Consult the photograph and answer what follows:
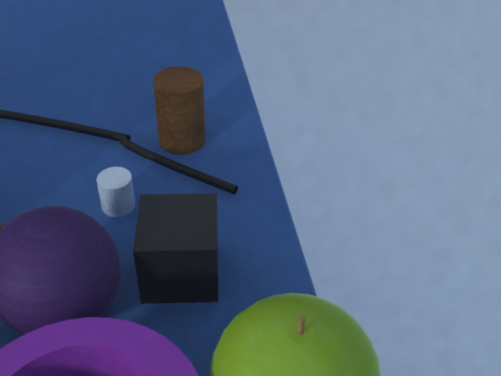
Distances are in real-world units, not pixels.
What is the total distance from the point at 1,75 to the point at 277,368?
382mm

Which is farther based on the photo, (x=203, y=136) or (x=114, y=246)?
(x=203, y=136)

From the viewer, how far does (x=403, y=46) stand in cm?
237.3

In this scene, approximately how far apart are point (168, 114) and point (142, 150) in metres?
0.034

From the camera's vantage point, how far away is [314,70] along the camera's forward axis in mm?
2239

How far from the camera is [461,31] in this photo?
2.466 meters

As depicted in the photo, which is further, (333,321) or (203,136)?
(203,136)

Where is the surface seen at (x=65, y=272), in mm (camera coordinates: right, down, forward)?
(-86, 39, 297)

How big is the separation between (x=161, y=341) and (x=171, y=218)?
8.2cm

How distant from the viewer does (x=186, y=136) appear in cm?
44.2

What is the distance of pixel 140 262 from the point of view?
13.06 inches

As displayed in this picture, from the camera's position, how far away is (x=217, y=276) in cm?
34.2

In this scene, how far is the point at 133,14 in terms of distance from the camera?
0.605 m

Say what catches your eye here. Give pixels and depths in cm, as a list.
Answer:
- cylinder [180,110]: 42.6 cm
- cube [177,248]: 32.8 cm

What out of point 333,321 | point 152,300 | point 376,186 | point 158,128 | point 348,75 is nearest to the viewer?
point 333,321

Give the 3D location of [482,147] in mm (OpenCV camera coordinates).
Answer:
(698, -121, 1931)

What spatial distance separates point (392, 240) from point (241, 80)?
1.195 metres

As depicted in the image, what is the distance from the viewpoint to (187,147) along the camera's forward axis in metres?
0.448
